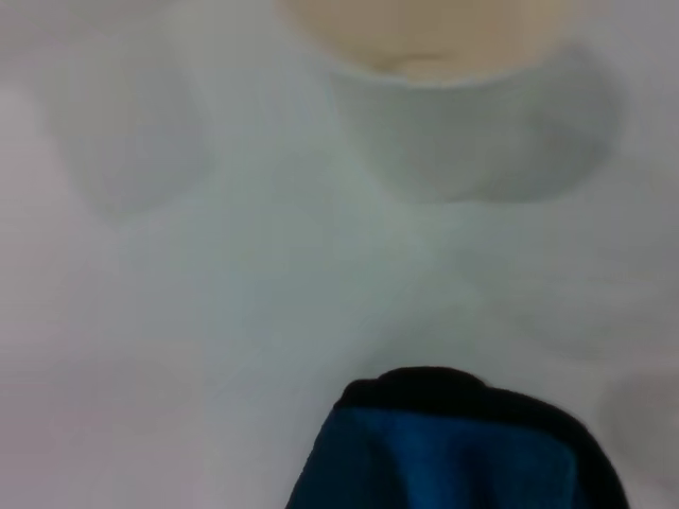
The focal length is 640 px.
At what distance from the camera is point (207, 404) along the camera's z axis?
18.8 centimetres

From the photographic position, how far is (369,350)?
189mm

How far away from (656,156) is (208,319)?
0.481 ft

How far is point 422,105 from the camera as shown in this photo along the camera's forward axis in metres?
0.21

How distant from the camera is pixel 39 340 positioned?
19.8 cm

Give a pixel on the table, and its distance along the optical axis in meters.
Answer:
[212, 318], 0.196 meters

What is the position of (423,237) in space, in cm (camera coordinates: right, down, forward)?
(2.4, -0.6, 19.8)

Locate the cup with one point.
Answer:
(434, 52)

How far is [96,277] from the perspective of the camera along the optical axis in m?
0.20

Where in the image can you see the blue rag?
(455,462)

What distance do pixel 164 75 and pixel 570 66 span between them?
0.447 ft

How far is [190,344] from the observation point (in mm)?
194

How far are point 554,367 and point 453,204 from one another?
0.187ft

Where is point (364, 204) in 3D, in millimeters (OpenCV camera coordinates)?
(6, -16, 203)

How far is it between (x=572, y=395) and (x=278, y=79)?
13.7 cm

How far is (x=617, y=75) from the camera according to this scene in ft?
0.69

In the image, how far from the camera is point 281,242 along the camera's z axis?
20.2cm
